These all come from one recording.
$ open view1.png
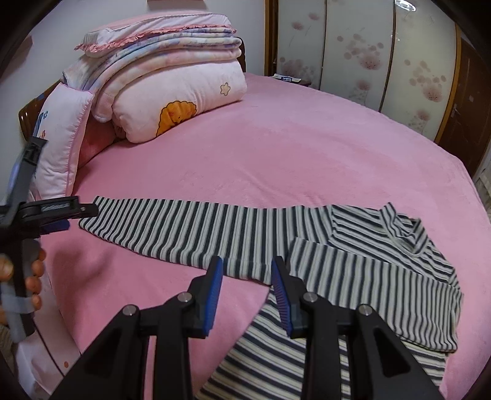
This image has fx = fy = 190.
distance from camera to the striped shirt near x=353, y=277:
25.2 cm
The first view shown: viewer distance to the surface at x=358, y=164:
47.6 cm
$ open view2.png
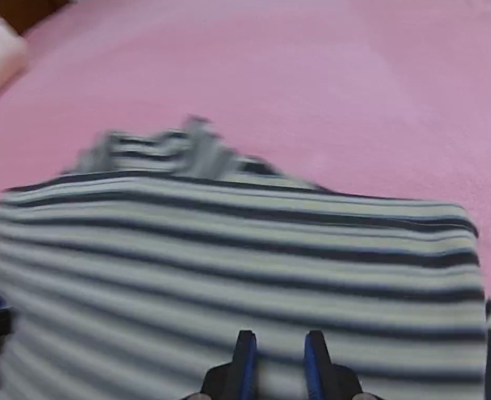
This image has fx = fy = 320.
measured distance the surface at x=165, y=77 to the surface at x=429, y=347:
37.0 cm
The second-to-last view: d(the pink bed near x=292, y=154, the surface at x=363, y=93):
173.4 cm
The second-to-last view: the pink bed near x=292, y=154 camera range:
49.2 cm
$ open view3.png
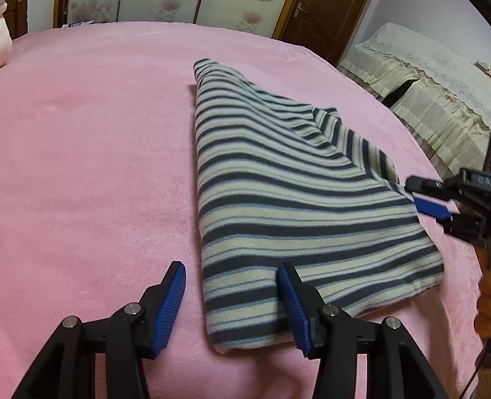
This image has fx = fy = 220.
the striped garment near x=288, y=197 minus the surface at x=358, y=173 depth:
-5.5 cm
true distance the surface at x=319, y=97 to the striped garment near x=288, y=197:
35.5 cm
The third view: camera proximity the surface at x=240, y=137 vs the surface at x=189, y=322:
The surface at x=189, y=322
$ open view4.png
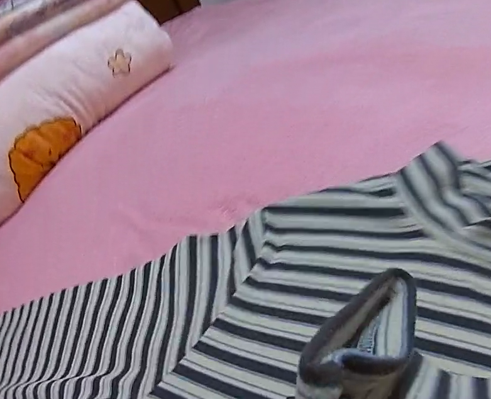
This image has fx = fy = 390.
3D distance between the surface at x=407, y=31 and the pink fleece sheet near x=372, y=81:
25.7 cm
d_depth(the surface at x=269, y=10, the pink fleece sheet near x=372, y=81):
69.6 cm
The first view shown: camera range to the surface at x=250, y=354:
18.9 cm
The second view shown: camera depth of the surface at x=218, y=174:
20.5 cm
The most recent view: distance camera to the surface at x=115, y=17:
80.8 cm
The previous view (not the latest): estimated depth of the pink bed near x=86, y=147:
15.6 cm
